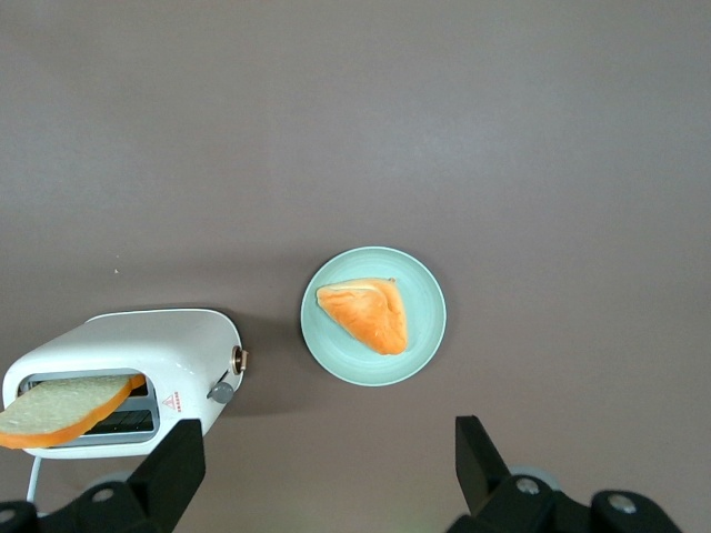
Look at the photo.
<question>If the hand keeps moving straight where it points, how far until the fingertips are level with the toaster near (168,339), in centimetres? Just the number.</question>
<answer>32.5</answer>
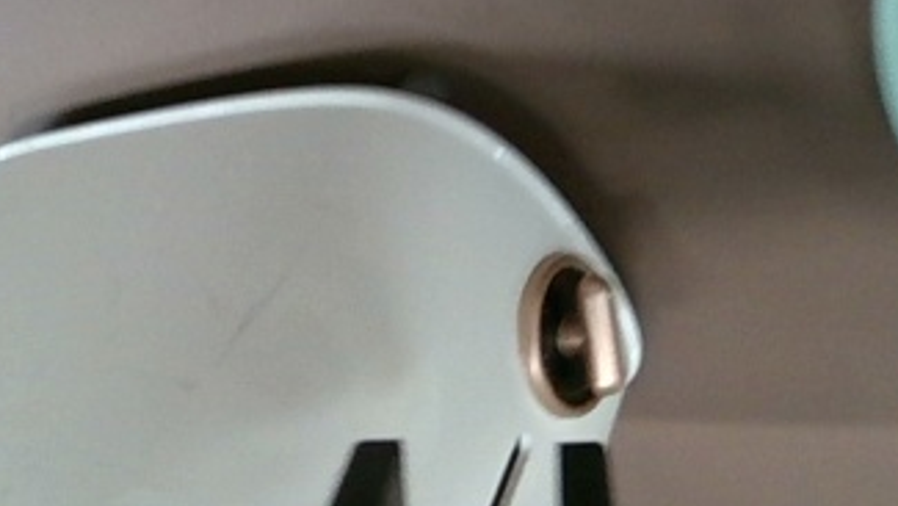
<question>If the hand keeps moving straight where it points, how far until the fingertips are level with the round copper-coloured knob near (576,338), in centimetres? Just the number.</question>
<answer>10.2</answer>
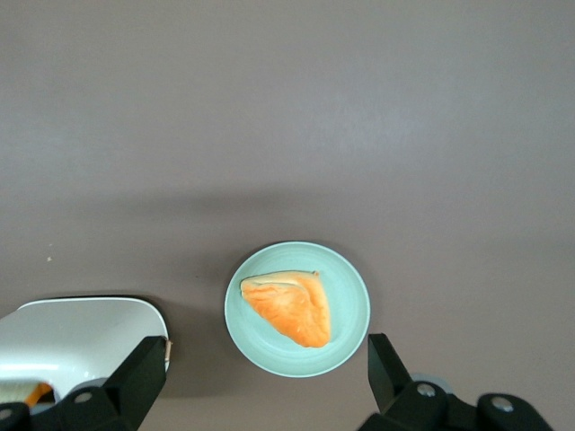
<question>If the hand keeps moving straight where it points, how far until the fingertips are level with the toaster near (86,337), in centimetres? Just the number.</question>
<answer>22.3</answer>
